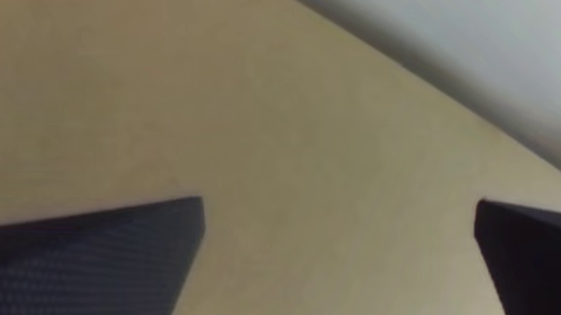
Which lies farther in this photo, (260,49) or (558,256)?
(260,49)

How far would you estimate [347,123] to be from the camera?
45.0 cm

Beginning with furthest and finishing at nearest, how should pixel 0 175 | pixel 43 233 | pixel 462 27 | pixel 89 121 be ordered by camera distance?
pixel 462 27 → pixel 89 121 → pixel 0 175 → pixel 43 233

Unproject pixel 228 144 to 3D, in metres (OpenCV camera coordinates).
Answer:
(-0.043, -0.010, 0.378)

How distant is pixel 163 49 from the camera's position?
381 millimetres

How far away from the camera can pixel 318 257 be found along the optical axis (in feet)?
1.232

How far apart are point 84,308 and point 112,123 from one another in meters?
0.290

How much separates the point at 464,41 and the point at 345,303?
0.428 metres

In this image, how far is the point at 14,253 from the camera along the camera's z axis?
0.177 feet

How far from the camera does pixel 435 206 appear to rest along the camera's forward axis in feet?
1.513

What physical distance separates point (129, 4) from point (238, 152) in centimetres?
16.2

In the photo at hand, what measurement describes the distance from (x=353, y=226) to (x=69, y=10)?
30.8cm

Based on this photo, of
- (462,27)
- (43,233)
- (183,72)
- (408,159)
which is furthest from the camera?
(462,27)

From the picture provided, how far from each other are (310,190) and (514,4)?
0.388 metres

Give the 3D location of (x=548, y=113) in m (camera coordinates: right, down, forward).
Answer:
(0.448, -0.063, 0.686)

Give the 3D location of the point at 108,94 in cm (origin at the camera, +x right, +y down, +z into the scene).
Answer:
(-13.5, -4.5, 34.2)

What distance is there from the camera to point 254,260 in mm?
349

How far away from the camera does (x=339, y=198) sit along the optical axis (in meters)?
0.410

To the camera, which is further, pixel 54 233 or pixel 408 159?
pixel 408 159

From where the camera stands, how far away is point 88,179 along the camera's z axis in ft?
1.019

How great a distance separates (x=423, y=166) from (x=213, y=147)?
9.08 inches

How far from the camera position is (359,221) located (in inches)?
16.11

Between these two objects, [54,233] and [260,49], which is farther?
[260,49]
